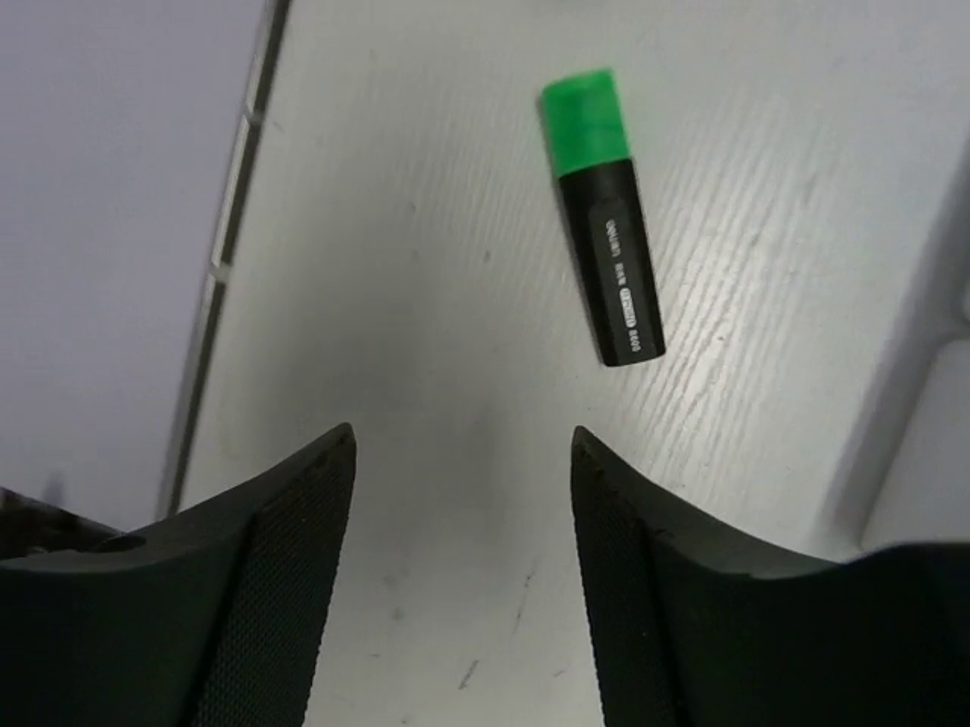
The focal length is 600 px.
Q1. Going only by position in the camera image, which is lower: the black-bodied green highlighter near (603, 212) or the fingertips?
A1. the fingertips

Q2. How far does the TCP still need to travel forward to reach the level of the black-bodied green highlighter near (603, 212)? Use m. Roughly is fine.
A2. 0.10 m

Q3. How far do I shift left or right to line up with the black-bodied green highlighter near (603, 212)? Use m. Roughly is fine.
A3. 0.05 m right

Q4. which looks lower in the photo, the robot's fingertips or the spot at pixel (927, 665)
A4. the spot at pixel (927, 665)

